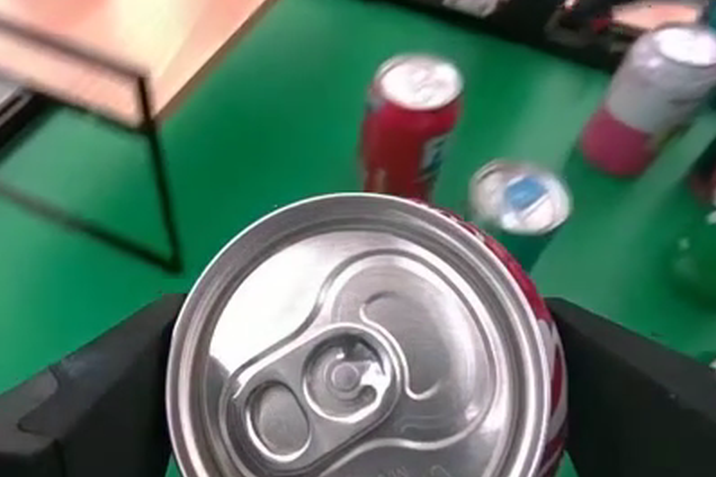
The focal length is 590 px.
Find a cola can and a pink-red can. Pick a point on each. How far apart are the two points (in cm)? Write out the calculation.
Cola can: at (416, 89), depth ≈ 38.4 cm
Pink-red can: at (671, 71), depth ≈ 43.2 cm
Offset in the image plane ≈ 20.2 cm
Depth offset = 43.2 − 38.4 = 4.8 cm
Straight-line distance = √(offset in the image plane² + depth offset²) = √(20.2² + 4.8²) = 20.8 cm
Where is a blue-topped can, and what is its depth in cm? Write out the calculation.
Pixel: (519, 197)
Edge pixels: (481, 169), (553, 234)
Size in the image = √((553 − 481)² + (234 − 169)²) = 97 px
Real size ≈ 5.2 cm
Distance from the camera = focal length × real size / size in the image = 590 × 5.2 / 97 = 31.6 cm
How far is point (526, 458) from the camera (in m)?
0.070
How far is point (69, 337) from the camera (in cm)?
39.1
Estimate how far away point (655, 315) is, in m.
0.434
